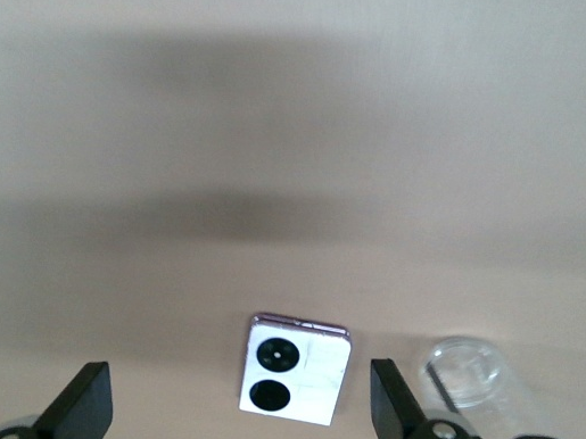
3.4 cm of clearance, enough for the phone?
A: Yes B: No
Answer:
B
I want to know how far the phone is from the camera.
A: 57.3 cm B: 99.0 cm C: 33.2 cm
Answer:
C
